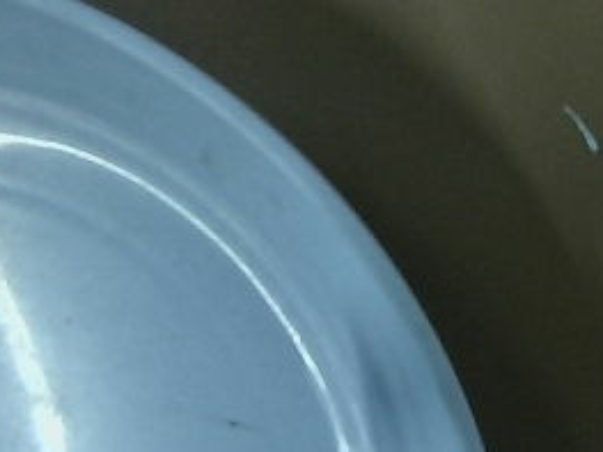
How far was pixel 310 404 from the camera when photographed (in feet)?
0.581

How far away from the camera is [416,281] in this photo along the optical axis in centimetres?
17.1

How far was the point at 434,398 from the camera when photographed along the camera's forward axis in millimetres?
161

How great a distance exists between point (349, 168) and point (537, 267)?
0.033 m

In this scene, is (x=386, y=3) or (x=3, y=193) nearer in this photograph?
(x=386, y=3)

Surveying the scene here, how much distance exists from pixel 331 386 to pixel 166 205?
0.130 ft

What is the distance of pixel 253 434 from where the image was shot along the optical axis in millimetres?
182

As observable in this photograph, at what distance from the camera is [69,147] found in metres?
0.176

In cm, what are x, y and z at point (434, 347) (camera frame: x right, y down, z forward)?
(2.0, 1.8, 16.1)

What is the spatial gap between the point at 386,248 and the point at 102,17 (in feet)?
0.185

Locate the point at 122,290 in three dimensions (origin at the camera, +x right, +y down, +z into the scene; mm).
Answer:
(-30, 11, 182)

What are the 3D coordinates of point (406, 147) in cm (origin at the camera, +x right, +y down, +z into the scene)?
(1.6, -1.2, 16.5)

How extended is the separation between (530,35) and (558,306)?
1.68 inches

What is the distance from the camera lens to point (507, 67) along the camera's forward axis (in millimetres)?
158

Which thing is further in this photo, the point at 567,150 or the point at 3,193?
the point at 3,193

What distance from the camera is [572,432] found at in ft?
0.560

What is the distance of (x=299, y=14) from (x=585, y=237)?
0.184 ft

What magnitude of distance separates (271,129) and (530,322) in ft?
0.167

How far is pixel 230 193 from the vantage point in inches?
6.61

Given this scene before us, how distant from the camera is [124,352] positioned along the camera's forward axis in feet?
0.606
